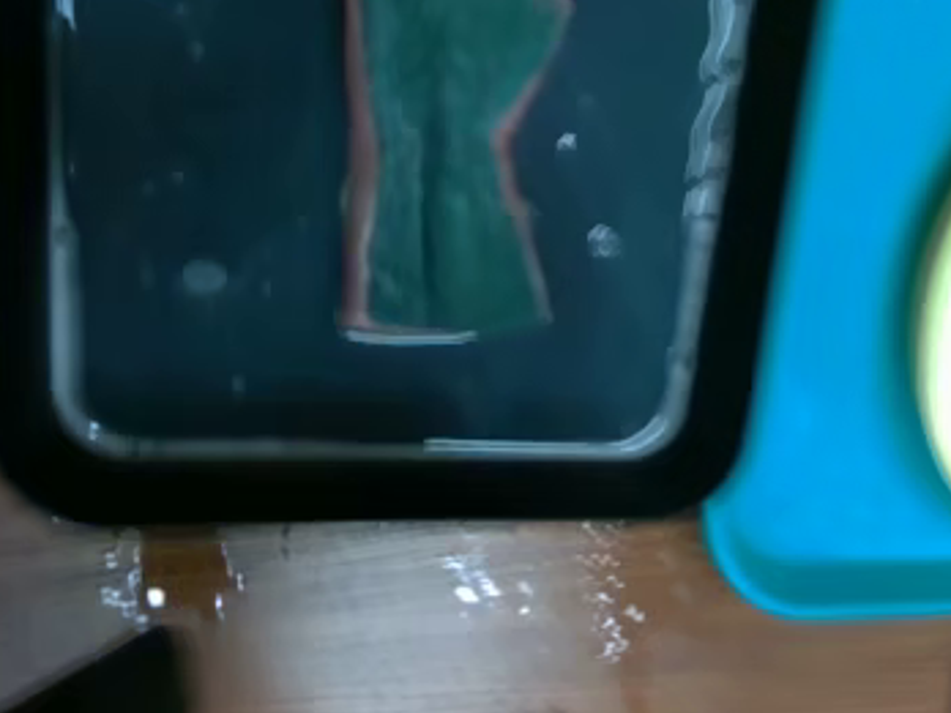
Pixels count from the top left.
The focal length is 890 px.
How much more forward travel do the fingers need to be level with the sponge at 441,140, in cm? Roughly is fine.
Approx. 16 cm.
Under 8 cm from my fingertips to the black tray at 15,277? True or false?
False.
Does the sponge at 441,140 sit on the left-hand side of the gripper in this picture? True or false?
True.
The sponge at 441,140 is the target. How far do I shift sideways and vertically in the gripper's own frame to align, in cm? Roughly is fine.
Left: 4 cm; up: 2 cm.
